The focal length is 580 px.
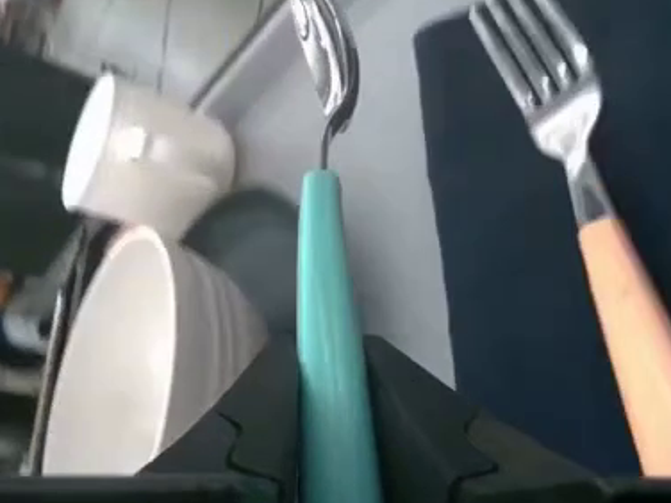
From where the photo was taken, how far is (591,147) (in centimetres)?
17.5

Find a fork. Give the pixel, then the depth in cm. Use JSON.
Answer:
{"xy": [598, 239], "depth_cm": 15.7}

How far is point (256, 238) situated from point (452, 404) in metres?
0.232

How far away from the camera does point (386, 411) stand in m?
0.083

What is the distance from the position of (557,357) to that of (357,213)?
12.0cm

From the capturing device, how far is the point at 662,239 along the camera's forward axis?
152 mm

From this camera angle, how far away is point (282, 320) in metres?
0.278

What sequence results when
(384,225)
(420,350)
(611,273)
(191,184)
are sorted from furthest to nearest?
(191,184)
(384,225)
(420,350)
(611,273)

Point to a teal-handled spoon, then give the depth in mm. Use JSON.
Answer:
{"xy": [325, 202], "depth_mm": 119}

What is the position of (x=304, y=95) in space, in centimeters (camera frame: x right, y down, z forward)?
(-1.8, -8.8, 32.9)

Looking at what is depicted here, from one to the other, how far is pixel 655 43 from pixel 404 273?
10.8 centimetres

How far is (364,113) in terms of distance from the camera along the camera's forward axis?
27.8 centimetres

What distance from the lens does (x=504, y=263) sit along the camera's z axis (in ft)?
0.609

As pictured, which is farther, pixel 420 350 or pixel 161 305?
pixel 161 305

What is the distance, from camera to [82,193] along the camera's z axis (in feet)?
1.065

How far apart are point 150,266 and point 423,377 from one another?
20.1 cm

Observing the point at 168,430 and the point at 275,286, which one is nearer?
the point at 168,430

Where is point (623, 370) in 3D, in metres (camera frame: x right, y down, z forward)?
(0.066, 0.028, 0.143)

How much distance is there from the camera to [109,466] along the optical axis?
27.8 centimetres
